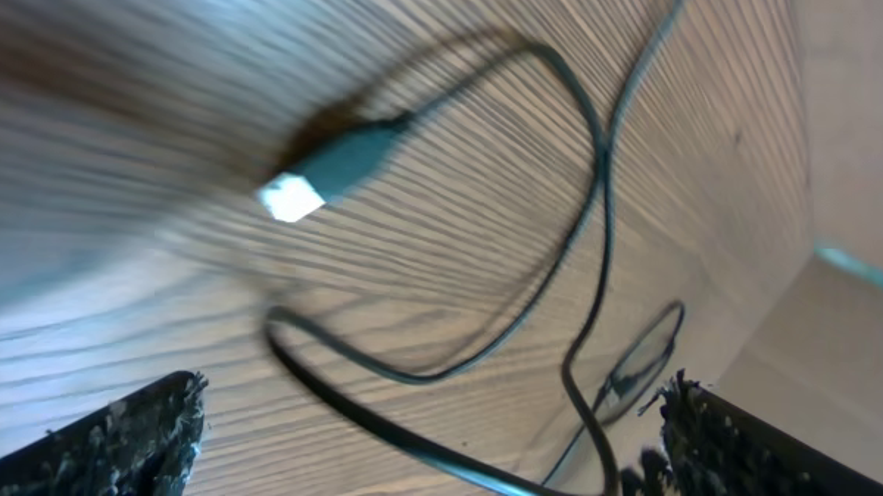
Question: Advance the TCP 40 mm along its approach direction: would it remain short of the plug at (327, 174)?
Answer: yep

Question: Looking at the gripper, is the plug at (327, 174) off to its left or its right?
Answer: Left, I think.

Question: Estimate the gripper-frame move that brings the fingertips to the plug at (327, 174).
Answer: It's 32 mm to the left, 26 mm up and 62 mm forward.

